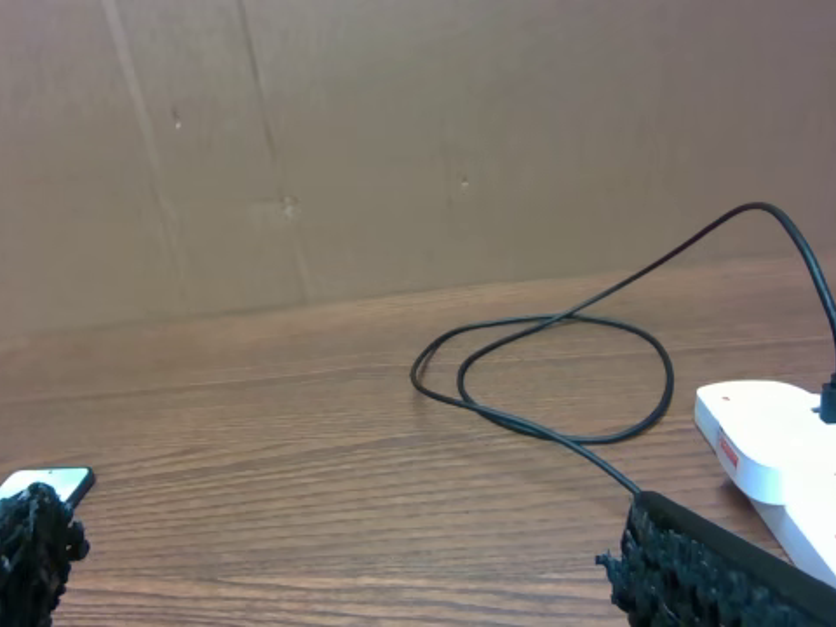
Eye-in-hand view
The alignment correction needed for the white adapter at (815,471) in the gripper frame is 21.0 cm right and 10.1 cm down.
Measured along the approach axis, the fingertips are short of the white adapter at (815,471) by 13.1 cm.
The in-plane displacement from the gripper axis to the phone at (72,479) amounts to 21.0 cm left and 21.5 cm down.
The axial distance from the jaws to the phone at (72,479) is 25.3 cm.
